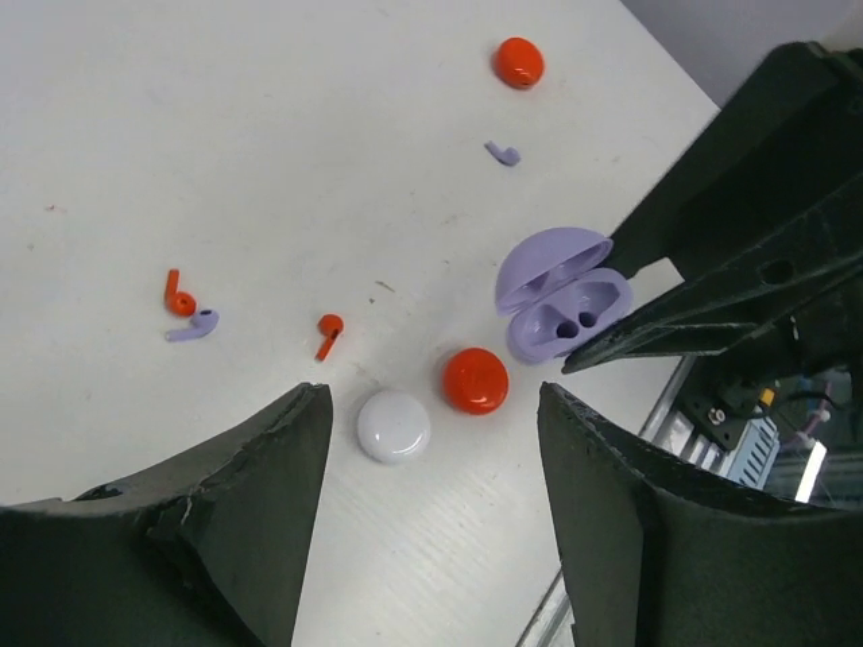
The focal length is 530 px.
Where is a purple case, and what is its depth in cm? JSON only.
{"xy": [561, 299], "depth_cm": 18.6}
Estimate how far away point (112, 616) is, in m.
0.06
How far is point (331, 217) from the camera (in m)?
0.39
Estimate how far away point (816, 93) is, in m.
0.16
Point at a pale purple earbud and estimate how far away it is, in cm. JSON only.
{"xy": [205, 320], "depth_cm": 32.8}
